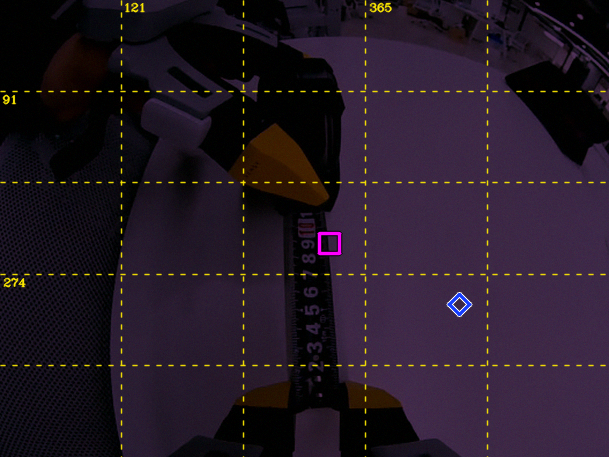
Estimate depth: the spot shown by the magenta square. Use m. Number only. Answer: 0.159
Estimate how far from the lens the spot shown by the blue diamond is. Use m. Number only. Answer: 0.134
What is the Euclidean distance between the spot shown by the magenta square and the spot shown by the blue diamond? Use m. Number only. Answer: 0.098
